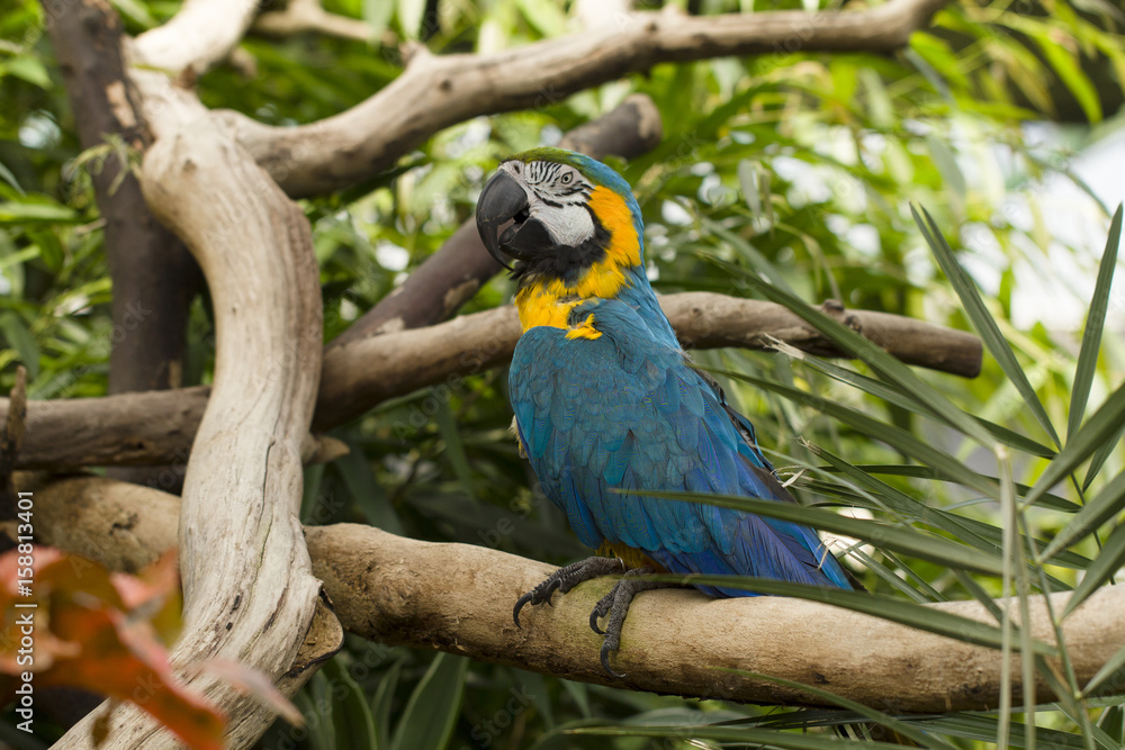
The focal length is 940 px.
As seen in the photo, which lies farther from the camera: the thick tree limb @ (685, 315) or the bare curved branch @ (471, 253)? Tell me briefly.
The farther one is the bare curved branch.
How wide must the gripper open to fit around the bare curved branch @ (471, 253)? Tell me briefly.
Looks like 52 millimeters.
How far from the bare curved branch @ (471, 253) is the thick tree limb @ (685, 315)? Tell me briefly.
I get 235 millimeters.
